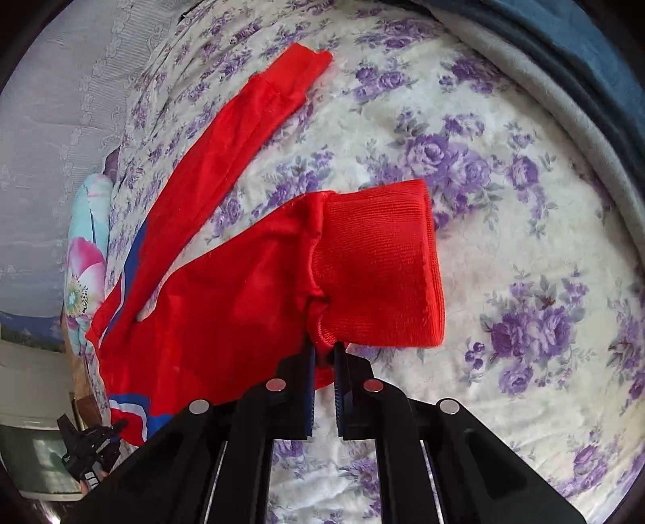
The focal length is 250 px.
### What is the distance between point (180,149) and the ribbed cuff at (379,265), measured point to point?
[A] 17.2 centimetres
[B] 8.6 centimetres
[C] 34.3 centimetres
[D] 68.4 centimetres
C

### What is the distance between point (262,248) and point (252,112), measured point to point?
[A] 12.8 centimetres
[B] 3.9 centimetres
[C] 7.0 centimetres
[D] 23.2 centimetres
A

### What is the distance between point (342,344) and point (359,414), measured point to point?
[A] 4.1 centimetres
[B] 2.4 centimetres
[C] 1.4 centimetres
A

